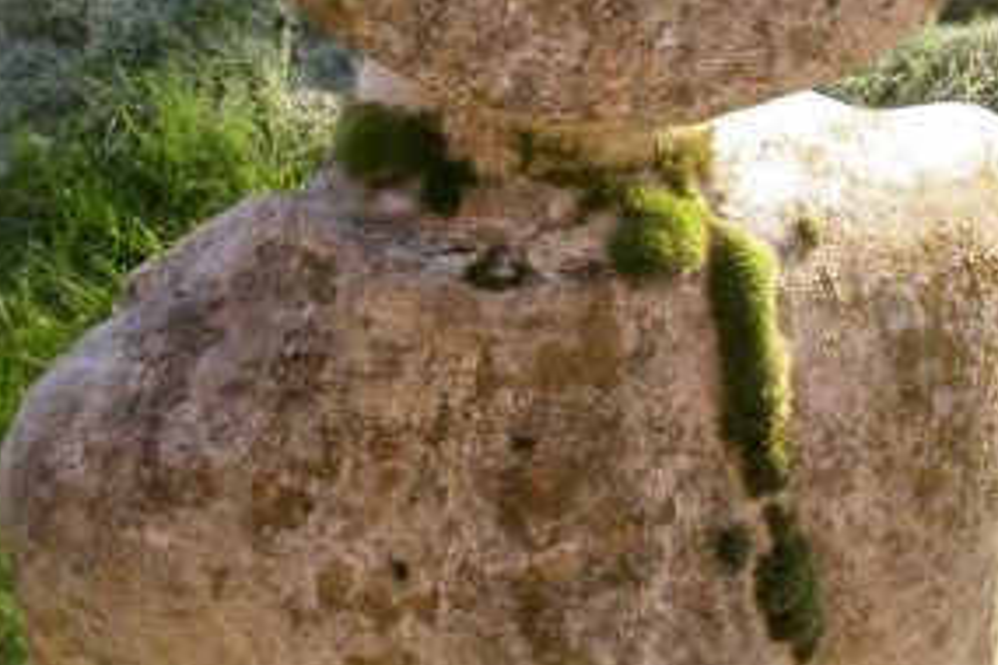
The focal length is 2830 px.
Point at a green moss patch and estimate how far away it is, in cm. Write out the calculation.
Pixel: (751, 358)
Edges: (733, 229), (768, 491)
Span in the image = √((768 - 733)² + (491 - 229)²) = 264 px
Real span ≈ 10.2 cm
Distance = focal length · real span / span in the image = 2830 · 10.2 / 264 = 109.3 cm
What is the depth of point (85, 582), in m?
1.076
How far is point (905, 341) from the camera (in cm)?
112.0
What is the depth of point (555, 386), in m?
1.069
